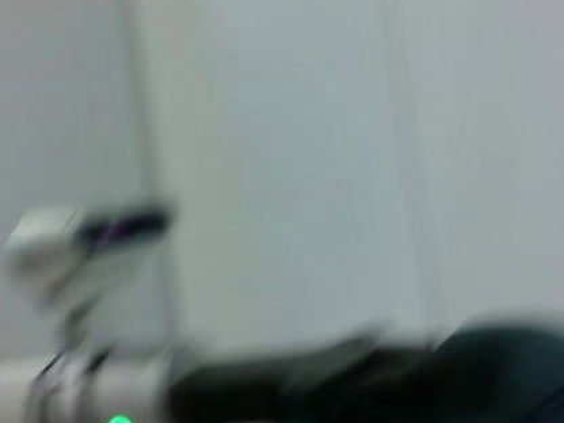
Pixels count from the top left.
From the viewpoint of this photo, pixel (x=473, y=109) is sixty-six centimetres away.
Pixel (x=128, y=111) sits one hundred twenty-three centimetres from the camera.
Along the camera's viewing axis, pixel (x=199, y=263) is one hundred twenty-four centimetres out.
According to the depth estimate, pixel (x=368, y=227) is eighty-four centimetres from the camera.
